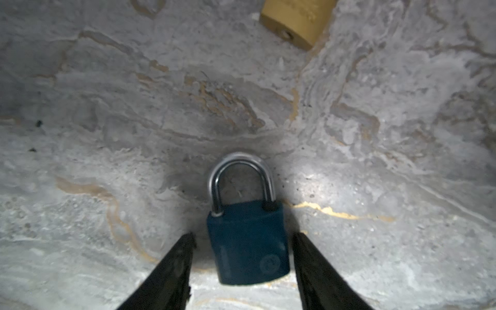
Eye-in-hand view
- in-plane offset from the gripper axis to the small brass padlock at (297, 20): Right 21 mm / up 98 mm.
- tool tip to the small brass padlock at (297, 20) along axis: 17 mm.
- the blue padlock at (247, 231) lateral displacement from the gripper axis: Right 2 mm.
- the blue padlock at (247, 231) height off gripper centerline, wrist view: Up 19 mm.
